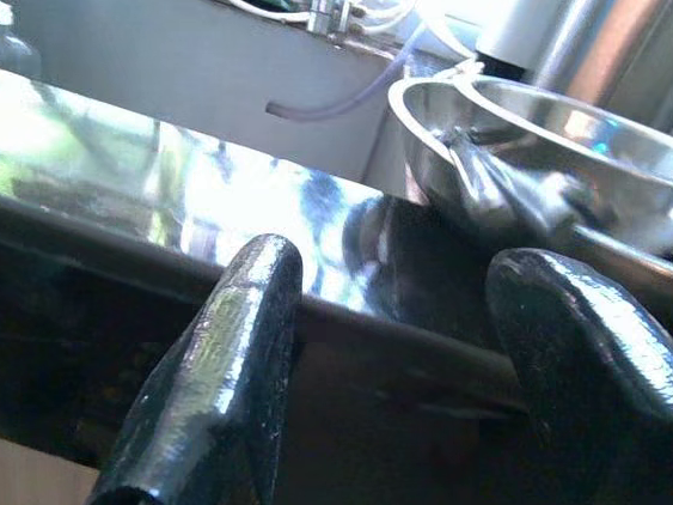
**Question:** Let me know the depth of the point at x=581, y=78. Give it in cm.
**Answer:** 36.6 cm

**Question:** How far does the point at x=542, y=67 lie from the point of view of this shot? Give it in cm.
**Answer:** 38.4 cm

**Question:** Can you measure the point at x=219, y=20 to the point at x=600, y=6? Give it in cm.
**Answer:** 40.6 cm

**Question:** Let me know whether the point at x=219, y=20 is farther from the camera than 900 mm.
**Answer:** No

